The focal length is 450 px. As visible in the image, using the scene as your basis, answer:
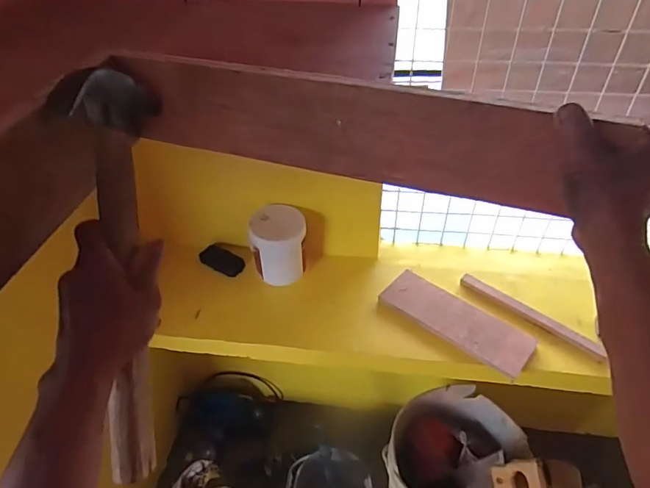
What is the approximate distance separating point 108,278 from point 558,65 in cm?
76.6

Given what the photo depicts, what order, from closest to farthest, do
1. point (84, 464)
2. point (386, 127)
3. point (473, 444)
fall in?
point (84, 464), point (386, 127), point (473, 444)

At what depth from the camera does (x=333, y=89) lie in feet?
1.31

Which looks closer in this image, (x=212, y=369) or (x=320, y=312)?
(x=320, y=312)

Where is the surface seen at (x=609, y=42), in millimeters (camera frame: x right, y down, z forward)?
(460, -327, 720)

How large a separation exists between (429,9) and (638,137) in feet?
1.62

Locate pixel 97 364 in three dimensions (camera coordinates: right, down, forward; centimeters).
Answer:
(-16.8, 8.9, 32.8)

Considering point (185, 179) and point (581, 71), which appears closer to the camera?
point (581, 71)

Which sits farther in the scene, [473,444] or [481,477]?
[473,444]

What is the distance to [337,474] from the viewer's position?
1200 millimetres

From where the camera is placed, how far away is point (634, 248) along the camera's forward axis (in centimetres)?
32.9

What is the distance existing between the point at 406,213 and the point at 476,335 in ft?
1.03

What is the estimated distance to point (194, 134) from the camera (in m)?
0.51

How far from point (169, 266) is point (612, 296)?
878 millimetres

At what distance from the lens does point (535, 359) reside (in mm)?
840

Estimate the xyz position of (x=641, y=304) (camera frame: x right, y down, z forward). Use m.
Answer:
(0.228, 0.044, 0.321)

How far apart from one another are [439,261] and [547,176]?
0.72m

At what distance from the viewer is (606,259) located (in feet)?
1.13

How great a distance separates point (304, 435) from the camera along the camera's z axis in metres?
1.45

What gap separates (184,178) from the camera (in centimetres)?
101.7

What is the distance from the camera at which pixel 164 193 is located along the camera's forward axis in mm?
1009

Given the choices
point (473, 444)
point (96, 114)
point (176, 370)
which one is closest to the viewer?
point (96, 114)

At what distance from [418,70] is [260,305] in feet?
1.87
